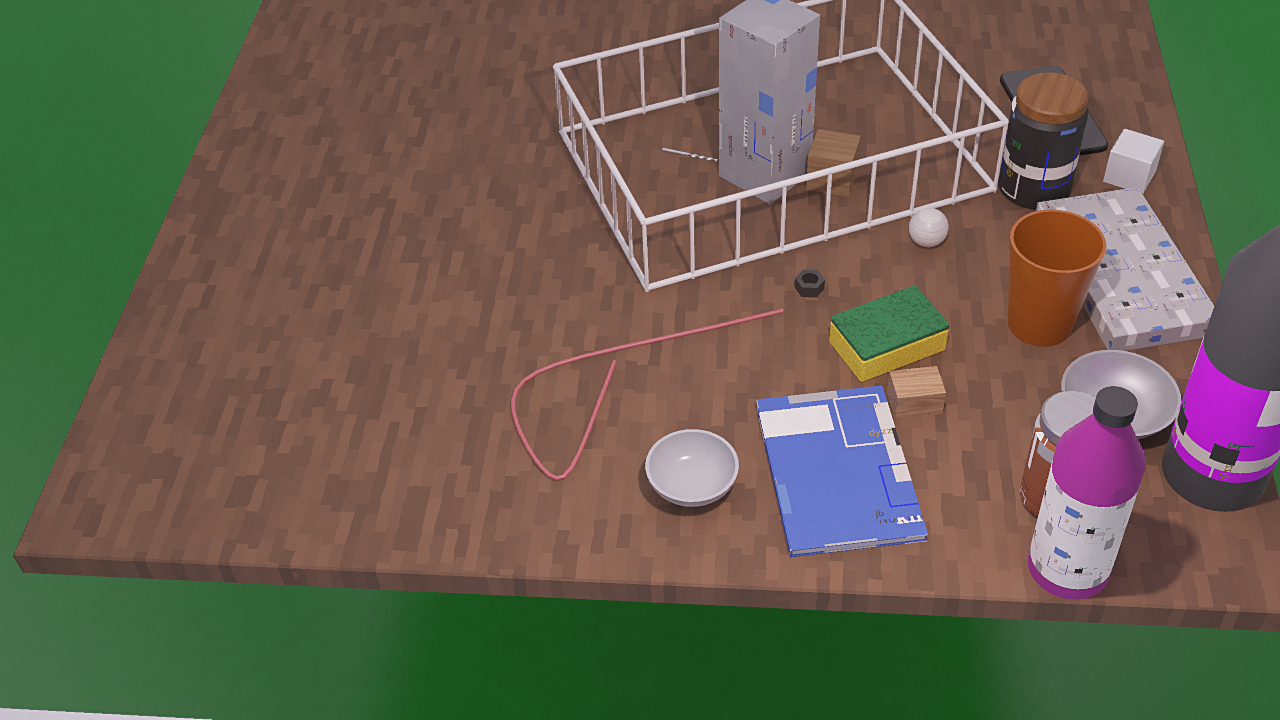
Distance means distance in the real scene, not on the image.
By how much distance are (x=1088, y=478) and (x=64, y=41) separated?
2.495 metres

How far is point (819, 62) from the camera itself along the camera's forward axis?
1.733 m

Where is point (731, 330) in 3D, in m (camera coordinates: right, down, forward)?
(0.089, -0.029, 1.452)

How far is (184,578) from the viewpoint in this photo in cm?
130.5

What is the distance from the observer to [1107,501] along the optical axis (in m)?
1.130

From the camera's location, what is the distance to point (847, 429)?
1.347 meters

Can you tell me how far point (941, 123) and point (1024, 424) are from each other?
434 millimetres

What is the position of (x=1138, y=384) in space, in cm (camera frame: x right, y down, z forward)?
(45.9, 2.3, 137.1)

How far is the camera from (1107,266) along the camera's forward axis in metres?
1.459

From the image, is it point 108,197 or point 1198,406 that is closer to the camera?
point 1198,406

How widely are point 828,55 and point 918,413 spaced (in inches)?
22.25

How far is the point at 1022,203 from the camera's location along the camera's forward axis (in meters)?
1.548

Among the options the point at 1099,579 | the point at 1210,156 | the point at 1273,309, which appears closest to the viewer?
the point at 1273,309

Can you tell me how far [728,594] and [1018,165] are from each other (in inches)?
22.44

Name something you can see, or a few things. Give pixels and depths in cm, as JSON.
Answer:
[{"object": "cup", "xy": [1045, 290], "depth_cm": 135.6}, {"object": "box", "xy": [766, 93], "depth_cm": 147.8}]

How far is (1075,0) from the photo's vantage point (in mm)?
1811

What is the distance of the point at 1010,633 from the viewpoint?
6.428 feet

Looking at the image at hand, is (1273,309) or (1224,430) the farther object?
(1224,430)
